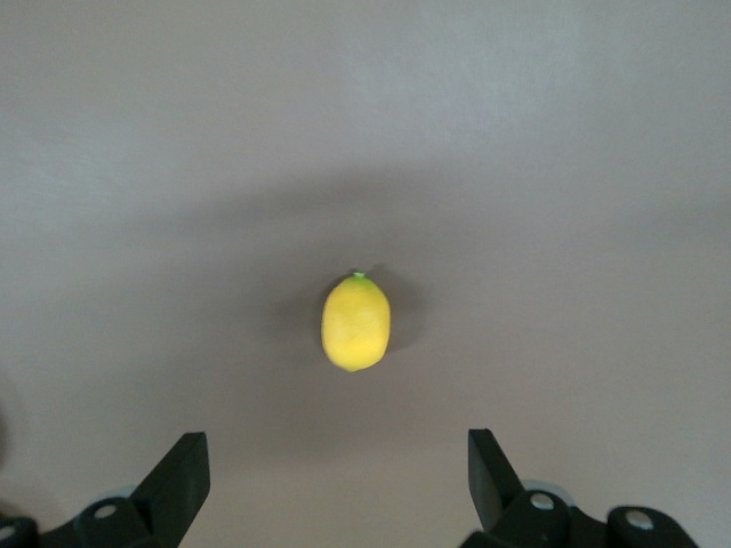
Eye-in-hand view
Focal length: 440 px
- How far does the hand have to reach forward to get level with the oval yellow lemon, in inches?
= 9.1
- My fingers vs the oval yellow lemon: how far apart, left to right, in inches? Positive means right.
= +0.1
